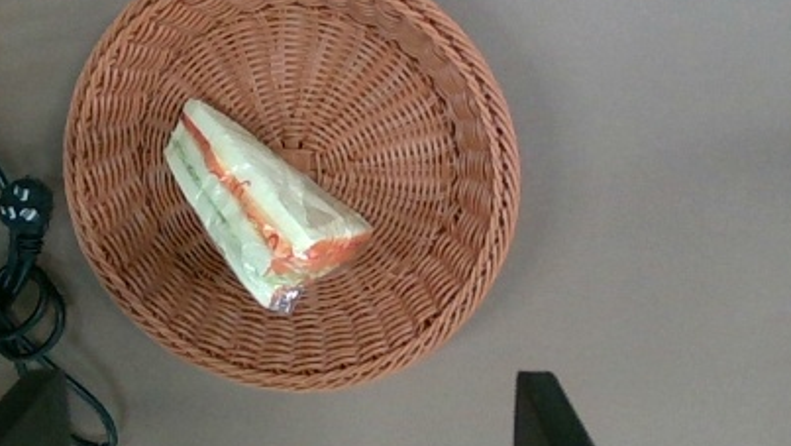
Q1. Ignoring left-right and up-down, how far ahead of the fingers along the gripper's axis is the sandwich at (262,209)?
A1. About 27.6 centimetres

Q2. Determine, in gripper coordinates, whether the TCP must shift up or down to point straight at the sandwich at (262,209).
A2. Down

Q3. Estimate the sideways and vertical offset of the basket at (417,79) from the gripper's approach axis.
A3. 5.6 centimetres to the right and 3.3 centimetres up

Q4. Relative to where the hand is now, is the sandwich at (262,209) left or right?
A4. Left

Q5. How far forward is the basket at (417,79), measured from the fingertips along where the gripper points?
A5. About 35.5 centimetres

